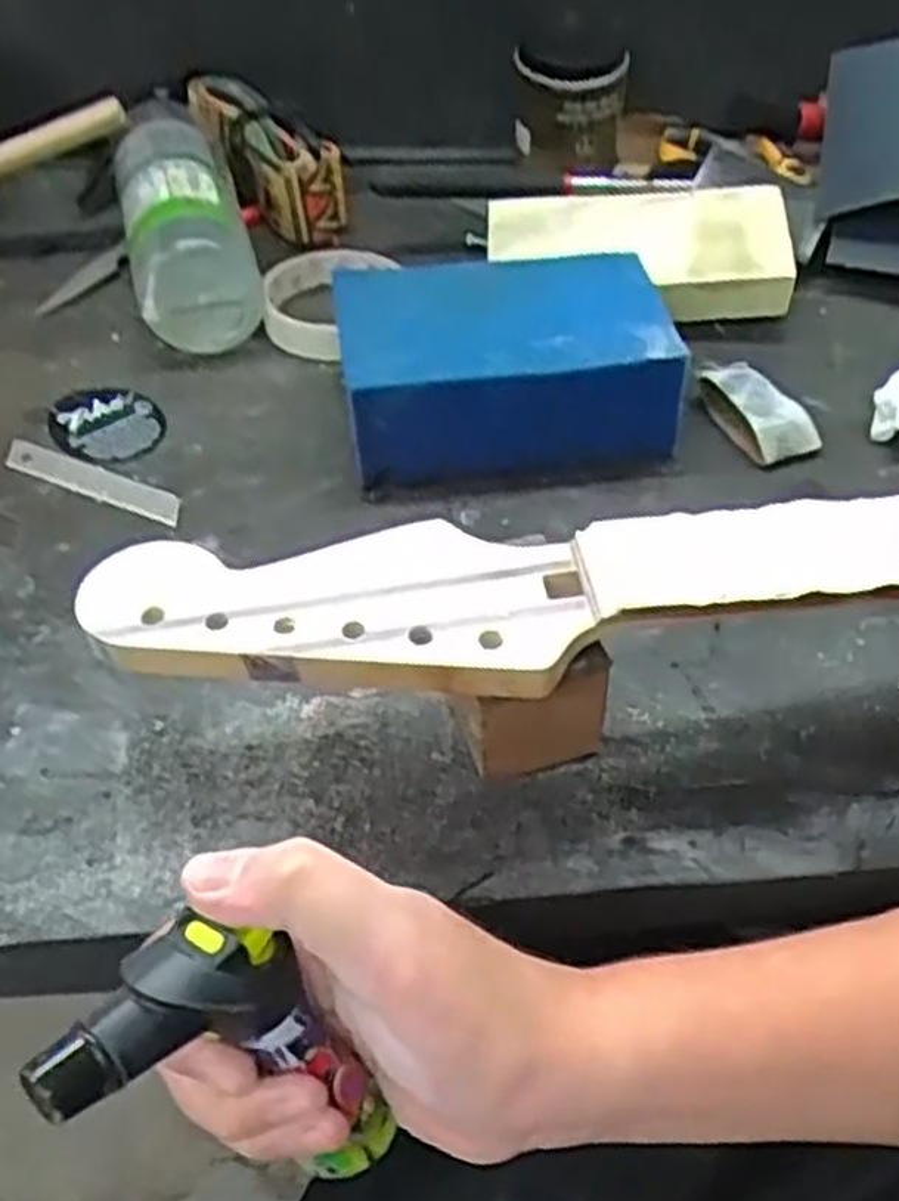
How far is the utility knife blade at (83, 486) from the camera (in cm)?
52.3
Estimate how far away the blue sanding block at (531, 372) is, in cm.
54.1
